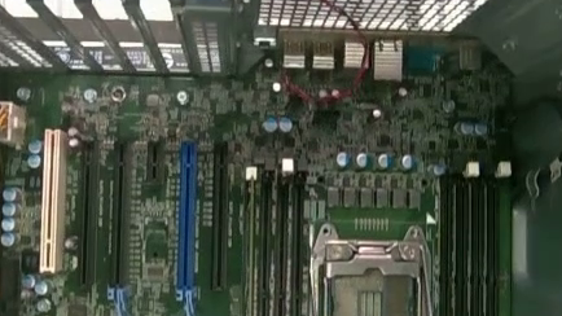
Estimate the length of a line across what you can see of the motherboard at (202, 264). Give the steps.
Real size ≈ 30.6 cm
Opposite edges: (22, 270), (508, 254)
Apparent size = sqrt((508 - 22)^2 + (270 - 254)^2) = 486 px
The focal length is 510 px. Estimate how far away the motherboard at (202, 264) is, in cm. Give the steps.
Depth = focal length * real size / apparent size = 510 * 30.6 / 486 = 32.1 cm
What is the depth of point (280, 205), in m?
0.32
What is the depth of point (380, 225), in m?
0.32
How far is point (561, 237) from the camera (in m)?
0.28
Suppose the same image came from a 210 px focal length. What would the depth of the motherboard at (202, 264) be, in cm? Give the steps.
Depth = focal length * real size / apparent size = 210 * 30.6 / 486 = 13.2 cm
